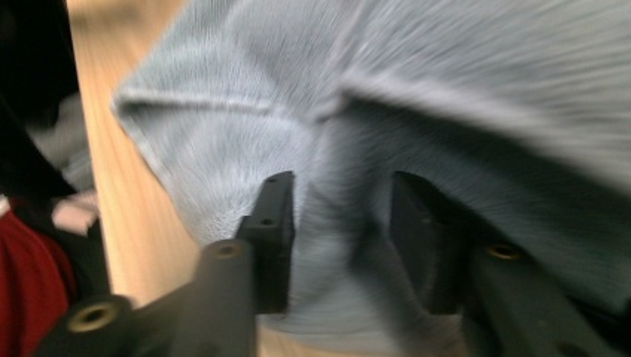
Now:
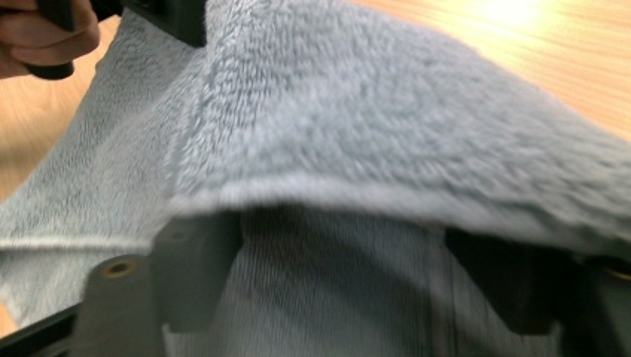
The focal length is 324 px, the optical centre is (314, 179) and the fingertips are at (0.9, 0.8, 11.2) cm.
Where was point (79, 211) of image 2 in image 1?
[220, 73]
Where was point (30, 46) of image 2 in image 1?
out of view
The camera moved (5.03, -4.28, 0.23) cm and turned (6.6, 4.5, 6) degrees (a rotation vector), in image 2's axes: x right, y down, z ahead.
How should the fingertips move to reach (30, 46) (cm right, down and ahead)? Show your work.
Match in image 1: out of view, so can't triangulate
Depth ~ 19.1 cm
Right of the camera ~ -16.9 cm
Down from the camera ~ -7.9 cm
Offset = (right, down, depth) - fingertips = (-16.9, -7.9, 19.1) - (0.9, 0.8, 11.2) = (-17.8, -8.7, 7.9) cm
Between the fingers? no
